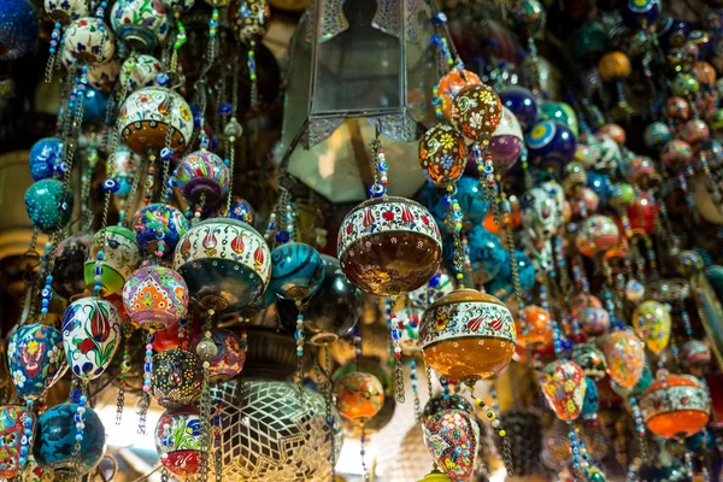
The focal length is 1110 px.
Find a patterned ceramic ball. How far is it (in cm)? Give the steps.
Pixel: (65, 439)
Edges: (33, 445), (104, 438)
Size in pixels = √((104 - 33)² + (445 - 438)²) = 71 px
Real size ≈ 9.1 cm
Depth = focal length · real size / size in pixels = 1110 · 9.1 / 71 = 142.3 cm
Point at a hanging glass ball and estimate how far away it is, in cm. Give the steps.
Pixel: (389, 246)
Edges: (338, 246), (441, 246)
Size in pixels = 441 - 338 = 103 px
Real size ≈ 12.9 cm
Depth = focal length · real size / size in pixels = 1110 · 12.9 / 103 = 139.0 cm
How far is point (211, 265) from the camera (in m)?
1.399
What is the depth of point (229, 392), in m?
1.575
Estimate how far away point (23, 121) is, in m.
1.948
